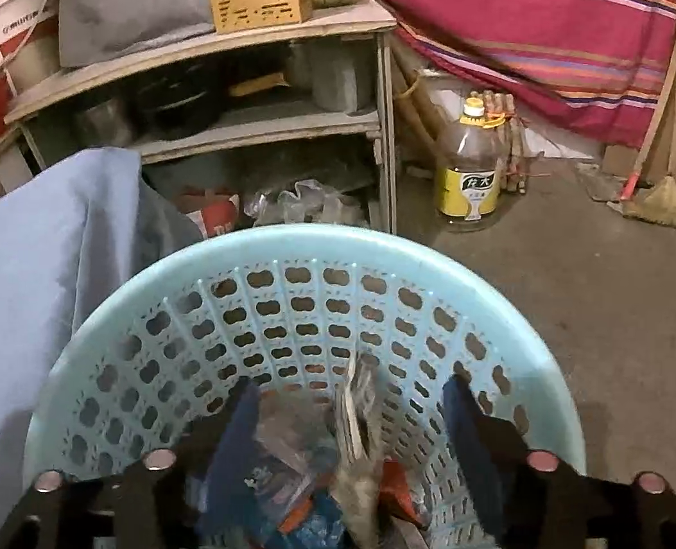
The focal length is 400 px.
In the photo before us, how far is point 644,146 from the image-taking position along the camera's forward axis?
3.015 ft

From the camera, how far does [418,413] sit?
0.275 metres

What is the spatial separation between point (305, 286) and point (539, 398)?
0.152 metres

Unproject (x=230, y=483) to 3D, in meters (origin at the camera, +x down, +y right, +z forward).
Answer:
(0.048, -0.025, 0.080)

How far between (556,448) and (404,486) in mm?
169

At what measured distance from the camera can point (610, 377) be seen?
66.4 centimetres

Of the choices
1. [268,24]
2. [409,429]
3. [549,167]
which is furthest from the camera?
[549,167]

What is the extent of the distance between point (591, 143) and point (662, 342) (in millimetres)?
768

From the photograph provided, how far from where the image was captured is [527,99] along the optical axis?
0.961 meters

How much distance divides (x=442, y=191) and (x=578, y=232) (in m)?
0.424

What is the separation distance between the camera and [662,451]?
52.6 centimetres

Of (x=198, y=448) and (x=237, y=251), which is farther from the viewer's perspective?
(x=237, y=251)

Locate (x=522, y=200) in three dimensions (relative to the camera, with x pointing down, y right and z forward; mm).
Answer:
(-221, 541, 1068)

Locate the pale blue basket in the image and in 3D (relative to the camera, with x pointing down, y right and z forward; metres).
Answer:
(244, 253), at (-0.012, -0.055, 0.230)

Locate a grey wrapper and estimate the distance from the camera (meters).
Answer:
(360,436), 0.251 meters

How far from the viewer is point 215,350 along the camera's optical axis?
26.2 centimetres

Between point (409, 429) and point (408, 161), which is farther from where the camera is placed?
point (408, 161)

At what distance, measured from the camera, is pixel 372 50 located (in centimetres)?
59.4

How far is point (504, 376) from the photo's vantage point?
0.178 m
